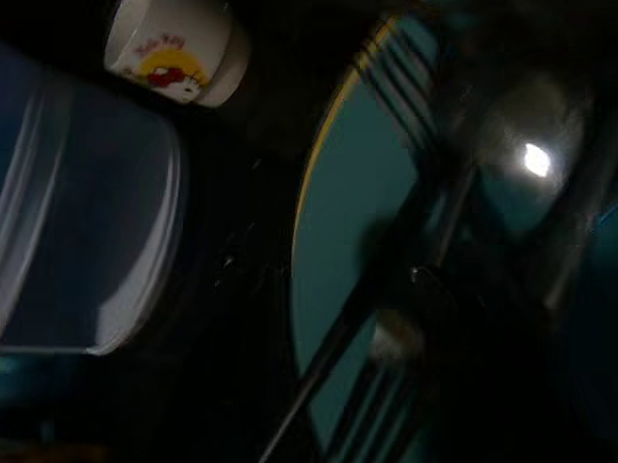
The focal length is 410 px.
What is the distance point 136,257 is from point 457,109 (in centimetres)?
29.0

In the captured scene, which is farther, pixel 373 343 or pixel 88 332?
pixel 88 332

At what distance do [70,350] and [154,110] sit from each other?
8.40 inches

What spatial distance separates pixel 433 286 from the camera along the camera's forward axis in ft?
0.322

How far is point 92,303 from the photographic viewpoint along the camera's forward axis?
33.0 cm

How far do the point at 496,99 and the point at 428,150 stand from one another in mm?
24

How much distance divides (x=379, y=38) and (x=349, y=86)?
0.018m

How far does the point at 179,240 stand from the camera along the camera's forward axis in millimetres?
327

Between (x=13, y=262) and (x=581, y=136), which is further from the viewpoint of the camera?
(x=13, y=262)

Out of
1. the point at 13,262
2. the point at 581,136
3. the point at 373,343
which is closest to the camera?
the point at 581,136

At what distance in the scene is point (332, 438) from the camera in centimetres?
12.2

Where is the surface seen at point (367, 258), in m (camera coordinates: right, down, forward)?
(0.019, 0.009, 0.133)

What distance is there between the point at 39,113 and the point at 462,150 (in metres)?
0.272

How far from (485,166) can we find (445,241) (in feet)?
0.075

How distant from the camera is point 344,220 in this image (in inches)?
5.55

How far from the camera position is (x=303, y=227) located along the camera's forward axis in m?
0.162

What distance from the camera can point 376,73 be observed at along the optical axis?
13.2 centimetres

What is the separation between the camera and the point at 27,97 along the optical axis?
269mm

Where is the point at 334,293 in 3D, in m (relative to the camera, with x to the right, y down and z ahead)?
(0.009, 0.021, 0.140)

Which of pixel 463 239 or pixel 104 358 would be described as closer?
pixel 463 239

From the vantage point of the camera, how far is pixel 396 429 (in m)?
0.111

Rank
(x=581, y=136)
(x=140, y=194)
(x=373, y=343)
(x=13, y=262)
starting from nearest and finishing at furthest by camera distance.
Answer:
(x=581, y=136) < (x=373, y=343) < (x=13, y=262) < (x=140, y=194)

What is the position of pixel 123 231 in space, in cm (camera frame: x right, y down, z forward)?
(-14.5, 0.0, 32.1)
